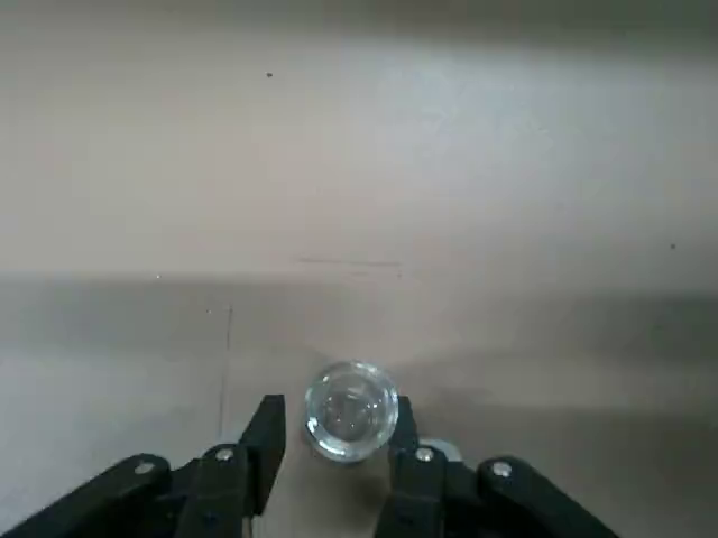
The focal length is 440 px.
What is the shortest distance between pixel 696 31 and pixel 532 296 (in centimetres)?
22.5

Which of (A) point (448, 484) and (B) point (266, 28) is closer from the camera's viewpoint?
(A) point (448, 484)

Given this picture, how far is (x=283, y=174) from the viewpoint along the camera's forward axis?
214 millimetres

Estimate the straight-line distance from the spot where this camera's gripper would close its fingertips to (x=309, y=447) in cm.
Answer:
2.3

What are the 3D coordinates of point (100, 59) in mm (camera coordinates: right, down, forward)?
(-142, -118, 235)

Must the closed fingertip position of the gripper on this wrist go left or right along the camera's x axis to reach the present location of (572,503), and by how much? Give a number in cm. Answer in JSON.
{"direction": "right", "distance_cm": 5.2}

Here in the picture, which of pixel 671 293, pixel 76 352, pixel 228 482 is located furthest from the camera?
pixel 671 293

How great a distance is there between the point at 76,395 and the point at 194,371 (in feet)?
0.149

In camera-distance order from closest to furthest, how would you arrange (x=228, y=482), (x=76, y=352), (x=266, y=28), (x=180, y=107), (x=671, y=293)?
(x=228, y=482), (x=76, y=352), (x=671, y=293), (x=180, y=107), (x=266, y=28)

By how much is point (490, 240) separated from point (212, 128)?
15.1 centimetres

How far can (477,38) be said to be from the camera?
0.852 feet

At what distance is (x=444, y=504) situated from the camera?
3.54 inches

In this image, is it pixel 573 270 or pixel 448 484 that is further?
pixel 573 270

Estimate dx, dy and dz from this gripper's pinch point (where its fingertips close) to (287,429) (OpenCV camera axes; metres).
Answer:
(-0.020, 0.010, 0.014)

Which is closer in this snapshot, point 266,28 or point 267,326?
point 267,326

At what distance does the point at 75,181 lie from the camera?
0.206 metres

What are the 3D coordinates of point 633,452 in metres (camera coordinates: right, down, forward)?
(0.110, 0.072, 0.175)

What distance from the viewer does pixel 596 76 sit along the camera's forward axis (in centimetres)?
25.4

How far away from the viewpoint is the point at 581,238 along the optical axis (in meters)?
0.211

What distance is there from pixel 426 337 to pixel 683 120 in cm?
20.2

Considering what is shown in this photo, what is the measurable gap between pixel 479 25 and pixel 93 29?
22.5cm

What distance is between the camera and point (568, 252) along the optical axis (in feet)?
0.682

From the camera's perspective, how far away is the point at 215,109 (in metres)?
0.227

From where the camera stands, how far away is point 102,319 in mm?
181

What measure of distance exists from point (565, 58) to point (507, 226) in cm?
12.7

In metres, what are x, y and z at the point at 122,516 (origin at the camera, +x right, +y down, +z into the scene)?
(-0.052, 0.052, 0.093)

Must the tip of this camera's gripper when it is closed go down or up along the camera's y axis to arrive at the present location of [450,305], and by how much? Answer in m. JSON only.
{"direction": "up", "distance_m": 0.037}
